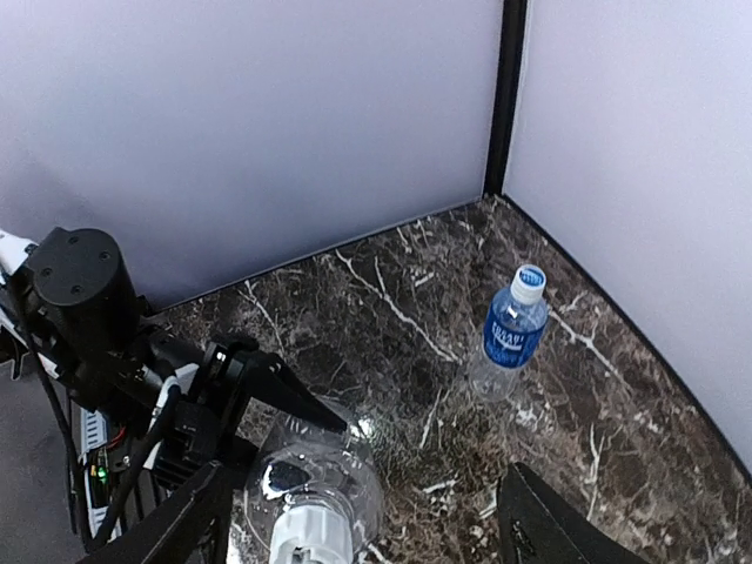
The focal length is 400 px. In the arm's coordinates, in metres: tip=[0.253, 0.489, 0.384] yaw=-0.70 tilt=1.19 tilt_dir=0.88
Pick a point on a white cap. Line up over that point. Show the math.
White cap: at (310, 541)
Where the gripper would land: (380, 561)
Offset right in the image: about -0.023 m
Offset up in the image: about -0.010 m (measured in the arm's xy plane; from this camera angle, the point appears above the landing spot)
Image right, in the arm's axes = (cos(yaw), sin(yaw)) = (cos(-0.70), sin(-0.70)) = (0.765, -0.644)
Image up, in the arm's axes = (-sin(yaw), cos(yaw)) = (0.644, 0.765)
Move = offset right * image right + offset up * image up = -0.023 * (0.765, -0.644) + (-0.010) * (0.644, 0.765) = (-0.024, 0.007) m
Goal = tip + move = (0.253, 0.489) + (-0.024, 0.007) = (0.229, 0.496) m
Distance to move = sqrt((-0.024)^2 + 0.007^2) = 0.025 m
Already lined up (within 0.02 m)? 0.025 >= 0.02, so no
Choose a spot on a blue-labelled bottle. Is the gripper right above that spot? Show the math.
Blue-labelled bottle: at (514, 329)
Where the gripper would land: (380, 561)
Offset right in the image: about 0.136 m
Offset up in the image: about 0.193 m
Image right, in the arm's axes = (cos(yaw), sin(yaw)) = (cos(-0.70), sin(-0.70)) = (0.765, -0.644)
Image up, in the arm's axes = (-sin(yaw), cos(yaw)) = (0.644, 0.765)
Move = offset right * image right + offset up * image up = 0.136 * (0.765, -0.644) + 0.193 * (0.644, 0.765) = (0.228, 0.060) m
Goal = tip + move = (0.253, 0.489) + (0.228, 0.060) = (0.481, 0.549) m
Distance to move = sqrt(0.228^2 + 0.060^2) = 0.236 m
Lined up (within 0.02 m)? 0.236 >= 0.02, so no
